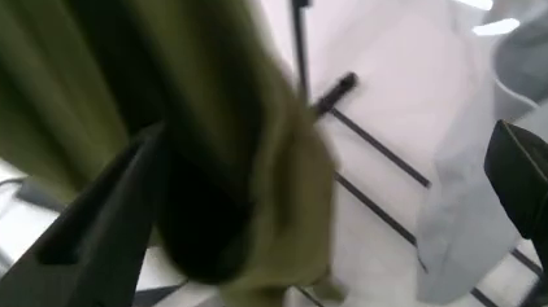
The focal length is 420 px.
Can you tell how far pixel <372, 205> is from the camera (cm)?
108.8 centimetres
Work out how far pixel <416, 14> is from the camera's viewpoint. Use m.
1.329 metres
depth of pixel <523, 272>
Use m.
0.982 metres
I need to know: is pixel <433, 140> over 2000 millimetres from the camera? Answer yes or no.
No
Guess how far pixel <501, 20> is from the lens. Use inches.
48.8 inches
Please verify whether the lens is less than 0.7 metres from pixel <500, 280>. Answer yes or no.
No
